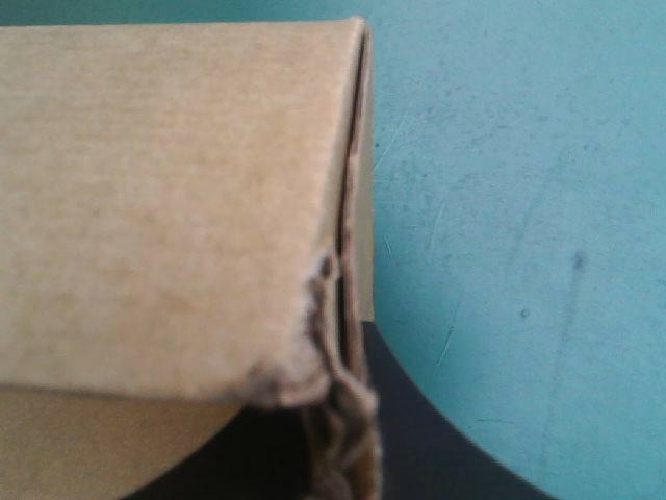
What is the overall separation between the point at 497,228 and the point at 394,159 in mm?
65

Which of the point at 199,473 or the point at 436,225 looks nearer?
the point at 199,473

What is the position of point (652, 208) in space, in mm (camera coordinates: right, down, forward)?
(159, -8, 256)

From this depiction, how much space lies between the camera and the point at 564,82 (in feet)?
0.887

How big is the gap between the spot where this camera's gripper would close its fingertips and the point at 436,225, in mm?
160

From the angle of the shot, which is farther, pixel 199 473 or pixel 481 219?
pixel 481 219

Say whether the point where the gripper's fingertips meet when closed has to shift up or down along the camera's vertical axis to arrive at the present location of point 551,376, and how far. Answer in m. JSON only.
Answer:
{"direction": "down", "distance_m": 0.041}

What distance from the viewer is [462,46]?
0.920 ft

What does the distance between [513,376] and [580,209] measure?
9.0 cm

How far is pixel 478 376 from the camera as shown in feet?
0.845

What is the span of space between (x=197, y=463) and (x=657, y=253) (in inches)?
10.14

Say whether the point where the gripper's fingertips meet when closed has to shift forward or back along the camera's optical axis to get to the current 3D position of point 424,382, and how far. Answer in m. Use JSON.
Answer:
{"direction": "forward", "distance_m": 0.139}

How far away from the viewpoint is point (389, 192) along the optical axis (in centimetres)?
27.6

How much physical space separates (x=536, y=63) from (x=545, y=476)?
207mm

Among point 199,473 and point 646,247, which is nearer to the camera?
point 199,473

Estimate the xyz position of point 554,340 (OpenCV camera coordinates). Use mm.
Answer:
(109, 56, 255)

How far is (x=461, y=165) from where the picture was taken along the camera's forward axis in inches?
10.72

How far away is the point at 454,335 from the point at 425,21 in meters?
0.171

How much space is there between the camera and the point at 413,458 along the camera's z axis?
6.8 centimetres

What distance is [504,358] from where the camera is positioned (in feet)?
0.843

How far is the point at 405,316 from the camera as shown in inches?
10.51

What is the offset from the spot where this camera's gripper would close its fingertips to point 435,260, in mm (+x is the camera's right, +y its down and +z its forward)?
(53, -14, 145)

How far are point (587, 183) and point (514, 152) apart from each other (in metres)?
0.039

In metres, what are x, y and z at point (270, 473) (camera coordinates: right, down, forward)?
(-0.008, 0.031, 0.064)

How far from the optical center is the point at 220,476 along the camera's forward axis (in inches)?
2.48
